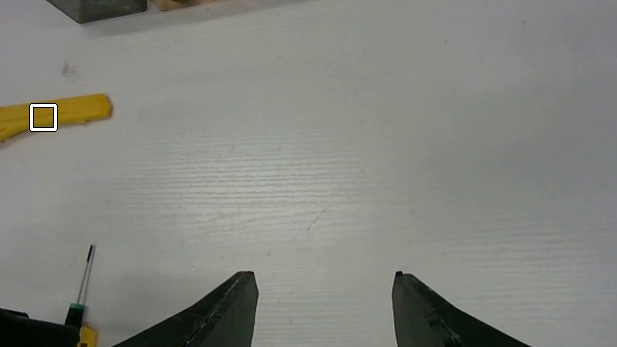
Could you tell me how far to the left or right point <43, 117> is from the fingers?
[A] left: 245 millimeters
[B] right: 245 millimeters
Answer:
[A]
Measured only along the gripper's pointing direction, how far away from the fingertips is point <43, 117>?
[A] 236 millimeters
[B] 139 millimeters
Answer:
[A]
